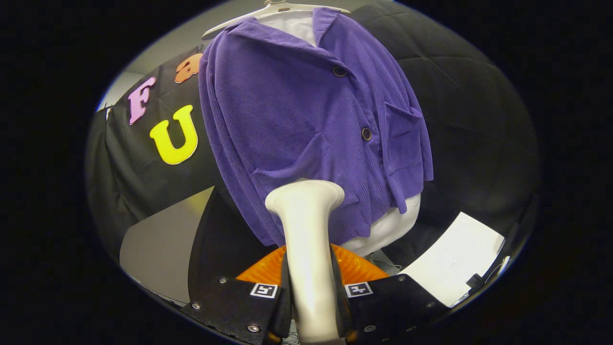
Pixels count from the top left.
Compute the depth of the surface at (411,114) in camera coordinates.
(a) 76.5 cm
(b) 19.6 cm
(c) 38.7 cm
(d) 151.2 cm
(b)
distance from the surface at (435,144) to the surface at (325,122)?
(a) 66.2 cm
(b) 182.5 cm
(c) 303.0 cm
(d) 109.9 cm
(a)
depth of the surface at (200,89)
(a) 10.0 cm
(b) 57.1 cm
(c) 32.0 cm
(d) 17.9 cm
(d)
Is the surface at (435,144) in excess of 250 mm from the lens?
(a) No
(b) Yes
(b)
